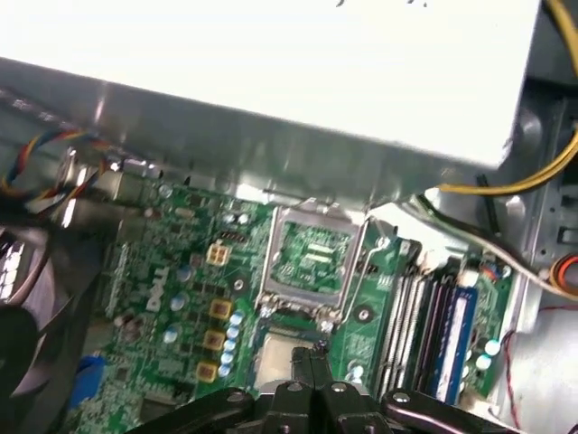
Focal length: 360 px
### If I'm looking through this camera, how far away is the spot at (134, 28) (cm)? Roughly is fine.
7 cm.

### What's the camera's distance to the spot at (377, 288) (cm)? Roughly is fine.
21 cm.

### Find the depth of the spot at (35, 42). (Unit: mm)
72 mm.

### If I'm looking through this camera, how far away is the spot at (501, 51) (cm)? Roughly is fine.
7 cm.

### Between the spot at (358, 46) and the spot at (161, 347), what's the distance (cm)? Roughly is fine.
20 cm.

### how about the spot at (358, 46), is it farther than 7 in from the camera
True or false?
False.

